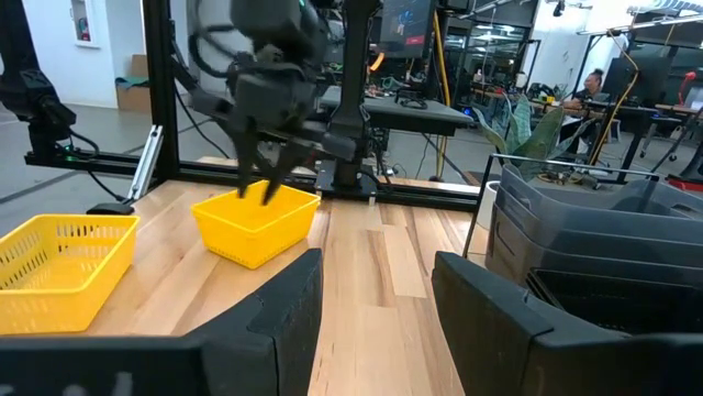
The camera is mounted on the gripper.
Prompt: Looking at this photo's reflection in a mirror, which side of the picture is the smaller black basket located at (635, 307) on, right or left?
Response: Left

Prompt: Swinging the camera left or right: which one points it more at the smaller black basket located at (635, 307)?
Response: Right

